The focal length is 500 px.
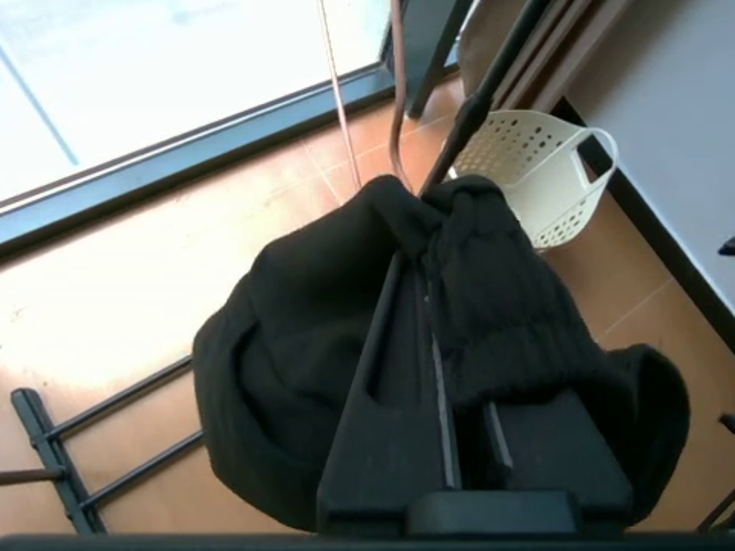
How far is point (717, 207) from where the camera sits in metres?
1.31

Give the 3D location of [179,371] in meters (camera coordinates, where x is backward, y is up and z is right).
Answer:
(-1.237, -0.230, -0.447)

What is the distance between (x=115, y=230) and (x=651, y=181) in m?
1.53

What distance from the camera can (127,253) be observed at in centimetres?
132.2

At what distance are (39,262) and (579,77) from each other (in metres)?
1.59

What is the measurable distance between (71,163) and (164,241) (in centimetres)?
30.4

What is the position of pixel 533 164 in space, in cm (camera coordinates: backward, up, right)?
(-136.4, 30.8, 46.0)

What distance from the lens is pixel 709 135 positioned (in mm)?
1228

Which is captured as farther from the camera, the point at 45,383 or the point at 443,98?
the point at 443,98

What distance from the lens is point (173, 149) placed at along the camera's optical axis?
139.7cm

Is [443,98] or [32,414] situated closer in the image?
[32,414]

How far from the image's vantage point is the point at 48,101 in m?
1.17

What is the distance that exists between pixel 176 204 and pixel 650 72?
1.32 m

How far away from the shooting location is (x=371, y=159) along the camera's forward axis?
1.53 metres

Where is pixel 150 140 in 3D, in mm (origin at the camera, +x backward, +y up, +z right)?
(-1393, 364, -580)

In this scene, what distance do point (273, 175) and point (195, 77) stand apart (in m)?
0.31

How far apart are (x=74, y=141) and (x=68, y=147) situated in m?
0.02

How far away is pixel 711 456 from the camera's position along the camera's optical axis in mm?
1353

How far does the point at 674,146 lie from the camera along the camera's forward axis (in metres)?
1.34

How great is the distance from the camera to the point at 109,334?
124.9 cm

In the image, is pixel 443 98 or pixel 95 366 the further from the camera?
pixel 443 98
